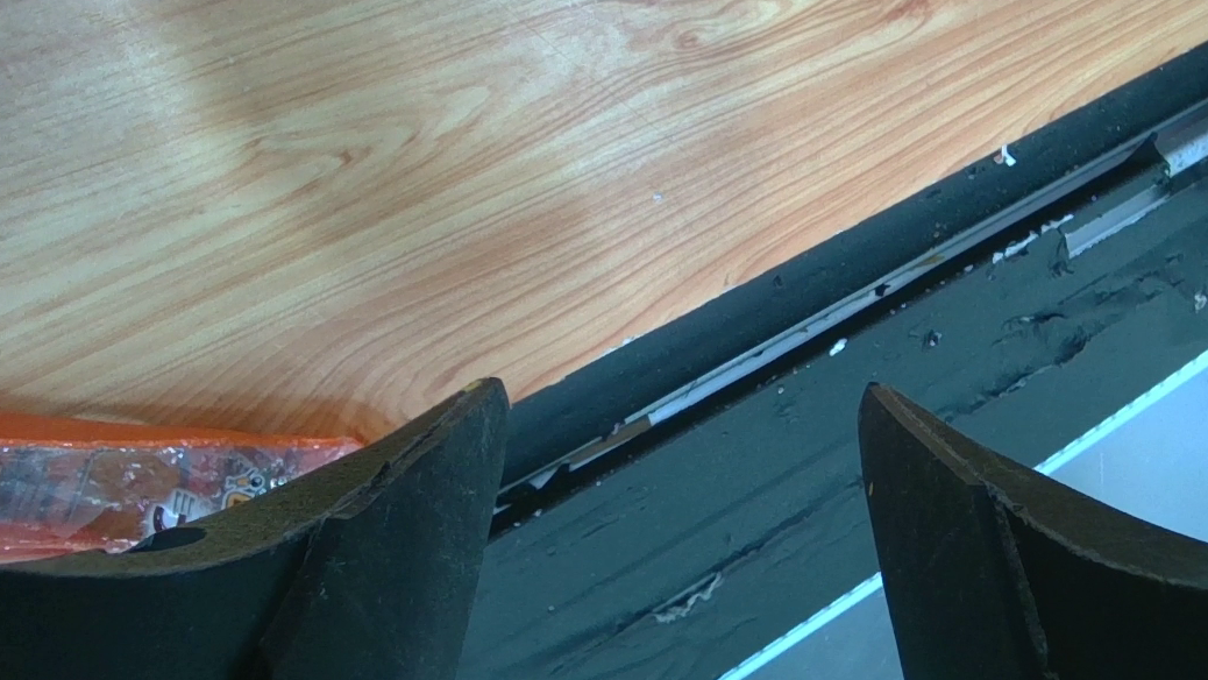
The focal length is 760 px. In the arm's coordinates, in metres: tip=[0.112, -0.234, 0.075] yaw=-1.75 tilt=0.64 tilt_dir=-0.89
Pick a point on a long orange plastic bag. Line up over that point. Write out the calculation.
Long orange plastic bag: at (52, 487)
Where the gripper would land: (573, 283)
Offset right in the image ≈ -0.118 m
Offset up in the image ≈ -0.020 m
Image right, in the arm's axes = (cos(yaw), sin(yaw)) = (cos(-1.75), sin(-1.75)) = (-0.178, -0.984)
Image up, in the arm's axes = (-sin(yaw), cos(yaw)) = (0.984, -0.178)
Move = offset right · image right + offset up · image up = -0.118 · (-0.178, -0.984) + (-0.020) · (0.984, -0.178) = (0.001, 0.120) m
New position = tip + move = (0.112, -0.234) + (0.001, 0.120) = (0.113, -0.114) m
Distance to move = √(0.001² + 0.120²) = 0.120 m
Lined up already (within 0.02 m)? 0.120 ≥ 0.02, so no
